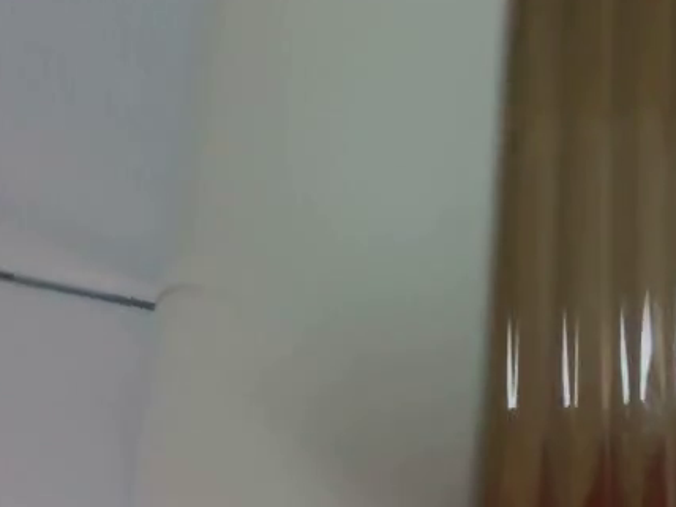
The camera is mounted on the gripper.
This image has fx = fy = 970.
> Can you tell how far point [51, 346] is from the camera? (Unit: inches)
16.1 in
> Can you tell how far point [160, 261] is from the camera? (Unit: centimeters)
44.4 cm
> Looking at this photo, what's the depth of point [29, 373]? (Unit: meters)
0.403 m
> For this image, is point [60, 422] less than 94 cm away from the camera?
yes
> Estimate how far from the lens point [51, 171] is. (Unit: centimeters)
38.0 cm
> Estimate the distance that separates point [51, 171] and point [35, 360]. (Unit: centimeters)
8.0 cm
